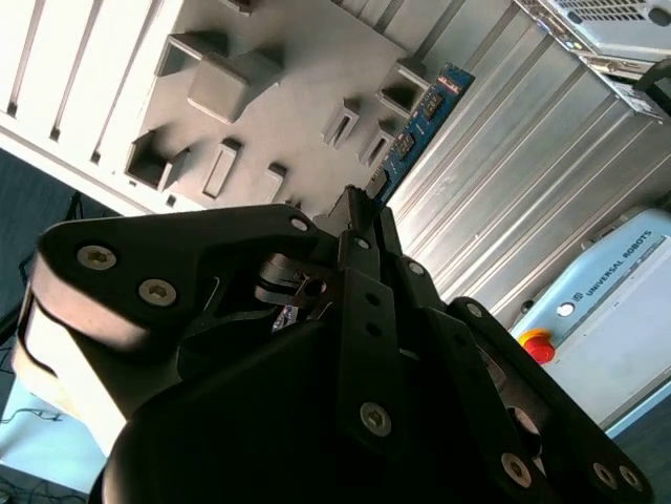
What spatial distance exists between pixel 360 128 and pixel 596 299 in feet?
0.949

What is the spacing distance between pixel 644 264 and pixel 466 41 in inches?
10.71

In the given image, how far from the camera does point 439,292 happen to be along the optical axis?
1.503 ft

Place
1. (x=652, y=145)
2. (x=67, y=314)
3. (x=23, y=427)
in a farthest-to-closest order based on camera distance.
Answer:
(x=23, y=427), (x=652, y=145), (x=67, y=314)

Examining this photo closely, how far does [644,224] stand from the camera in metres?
0.369

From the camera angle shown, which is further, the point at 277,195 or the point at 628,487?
the point at 277,195

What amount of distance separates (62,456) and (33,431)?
175mm

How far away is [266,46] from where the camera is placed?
1.109ft

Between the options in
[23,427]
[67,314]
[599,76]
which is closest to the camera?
[67,314]

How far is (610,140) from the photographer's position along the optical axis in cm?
37.1

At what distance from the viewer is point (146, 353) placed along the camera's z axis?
0.072 m

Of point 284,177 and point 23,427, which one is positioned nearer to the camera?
point 284,177

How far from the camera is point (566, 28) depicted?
288 millimetres

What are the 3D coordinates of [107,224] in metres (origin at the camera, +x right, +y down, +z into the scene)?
(-0.046, -0.005, 0.083)

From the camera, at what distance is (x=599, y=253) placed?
0.384 metres

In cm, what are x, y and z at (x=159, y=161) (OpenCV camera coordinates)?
(-16.3, -8.2, 38.7)

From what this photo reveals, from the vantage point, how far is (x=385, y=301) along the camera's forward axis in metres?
0.100

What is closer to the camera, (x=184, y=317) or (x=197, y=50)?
(x=184, y=317)

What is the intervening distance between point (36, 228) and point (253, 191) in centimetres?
136.1

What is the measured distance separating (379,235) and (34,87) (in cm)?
38.7

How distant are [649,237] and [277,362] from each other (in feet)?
1.400

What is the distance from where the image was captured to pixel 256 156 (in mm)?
384

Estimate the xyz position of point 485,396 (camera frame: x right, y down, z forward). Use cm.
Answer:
(3.1, 3.0, 8.3)
